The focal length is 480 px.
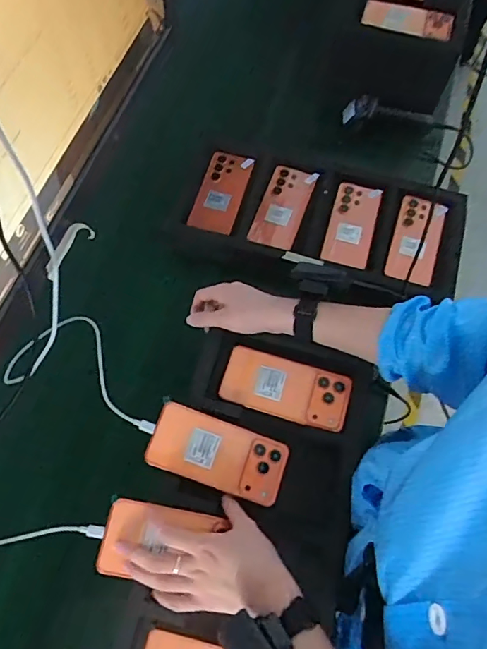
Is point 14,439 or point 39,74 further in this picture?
point 14,439

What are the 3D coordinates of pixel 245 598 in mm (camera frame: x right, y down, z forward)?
(2, 260, 459)

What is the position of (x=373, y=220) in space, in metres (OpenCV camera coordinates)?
(0.218, -0.174, 0.809)

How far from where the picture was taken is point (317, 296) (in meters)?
0.582

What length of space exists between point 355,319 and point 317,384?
0.105m

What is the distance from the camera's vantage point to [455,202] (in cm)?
77.8

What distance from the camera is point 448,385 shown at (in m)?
0.504

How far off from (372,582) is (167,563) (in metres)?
0.205

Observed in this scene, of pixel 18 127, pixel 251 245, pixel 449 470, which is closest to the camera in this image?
pixel 18 127

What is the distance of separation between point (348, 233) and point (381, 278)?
95mm

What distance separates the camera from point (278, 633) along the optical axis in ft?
1.393

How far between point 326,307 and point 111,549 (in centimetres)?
35.9

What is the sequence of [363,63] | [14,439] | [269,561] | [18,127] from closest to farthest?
1. [18,127]
2. [269,561]
3. [14,439]
4. [363,63]

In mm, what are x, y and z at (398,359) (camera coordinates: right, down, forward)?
(167, 38, 521)

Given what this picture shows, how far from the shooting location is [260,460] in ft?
1.901

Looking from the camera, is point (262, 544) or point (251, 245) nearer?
point (262, 544)

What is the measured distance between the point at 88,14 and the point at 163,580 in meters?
0.499

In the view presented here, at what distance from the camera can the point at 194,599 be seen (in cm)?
49.7

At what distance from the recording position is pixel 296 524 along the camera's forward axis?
56.3 cm

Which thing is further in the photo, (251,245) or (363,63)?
(363,63)

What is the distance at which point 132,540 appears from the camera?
0.522 metres

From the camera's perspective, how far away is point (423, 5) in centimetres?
79.9

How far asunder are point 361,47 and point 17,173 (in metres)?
0.733
